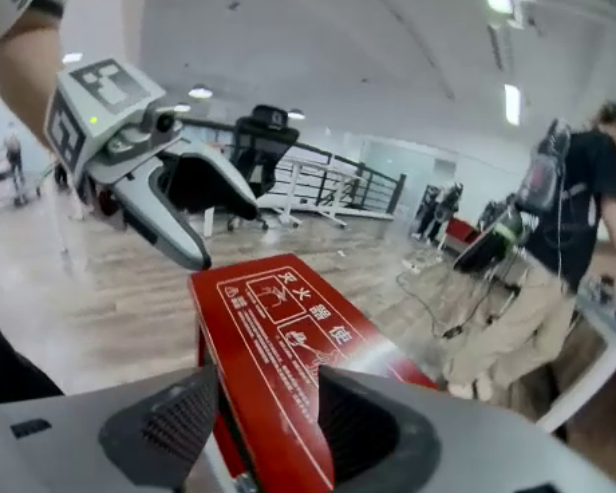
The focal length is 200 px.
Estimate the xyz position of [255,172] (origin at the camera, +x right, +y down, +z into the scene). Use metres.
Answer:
(-0.429, -0.638, 1.640)

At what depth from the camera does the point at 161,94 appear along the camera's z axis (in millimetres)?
128

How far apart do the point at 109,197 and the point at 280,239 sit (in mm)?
1836

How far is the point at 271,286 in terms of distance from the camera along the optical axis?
0.922 ft

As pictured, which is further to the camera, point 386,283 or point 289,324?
point 386,283

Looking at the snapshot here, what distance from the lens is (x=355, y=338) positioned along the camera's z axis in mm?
233

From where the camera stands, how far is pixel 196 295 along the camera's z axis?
0.763ft

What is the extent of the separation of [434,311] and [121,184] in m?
1.981

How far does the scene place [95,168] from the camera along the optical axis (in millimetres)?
95

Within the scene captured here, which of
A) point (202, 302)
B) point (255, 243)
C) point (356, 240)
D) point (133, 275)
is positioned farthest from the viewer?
point (356, 240)

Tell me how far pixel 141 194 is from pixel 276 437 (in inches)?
8.53

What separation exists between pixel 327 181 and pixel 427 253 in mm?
2094

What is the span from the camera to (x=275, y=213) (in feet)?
8.958

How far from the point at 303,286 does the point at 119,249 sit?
1441mm

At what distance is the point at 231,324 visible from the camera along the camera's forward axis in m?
0.205

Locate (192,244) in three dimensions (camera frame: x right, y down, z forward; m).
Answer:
(-0.085, -0.003, 0.134)

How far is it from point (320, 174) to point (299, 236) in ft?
5.231

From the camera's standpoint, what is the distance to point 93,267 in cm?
77.4

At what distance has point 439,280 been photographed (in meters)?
2.318

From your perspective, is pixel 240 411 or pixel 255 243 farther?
pixel 255 243

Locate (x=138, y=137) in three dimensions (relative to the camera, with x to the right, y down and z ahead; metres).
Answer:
(-0.127, -0.092, 0.117)

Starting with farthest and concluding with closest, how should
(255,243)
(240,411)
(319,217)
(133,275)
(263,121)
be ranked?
(319,217), (255,243), (263,121), (133,275), (240,411)

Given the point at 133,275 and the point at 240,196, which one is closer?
the point at 240,196
